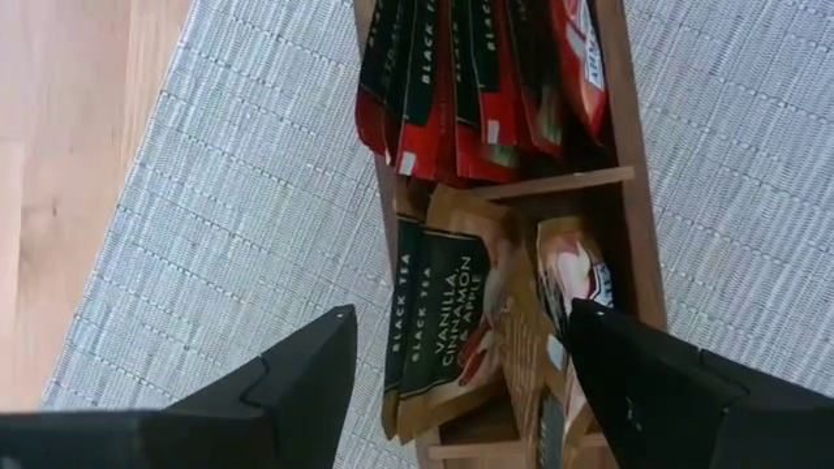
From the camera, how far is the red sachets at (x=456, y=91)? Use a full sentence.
In camera coordinates, the red sachets at (x=456, y=91) have a depth of 9.7 centimeters.
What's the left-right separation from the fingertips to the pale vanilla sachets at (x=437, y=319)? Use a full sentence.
Relative to the jaws, the side-to-side position of the pale vanilla sachets at (x=437, y=319) is 0.6 centimeters left.
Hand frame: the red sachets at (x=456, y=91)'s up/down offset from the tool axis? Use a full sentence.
In the gripper frame, the vertical correction needed to align with the red sachets at (x=456, y=91) is 5.4 centimeters up.
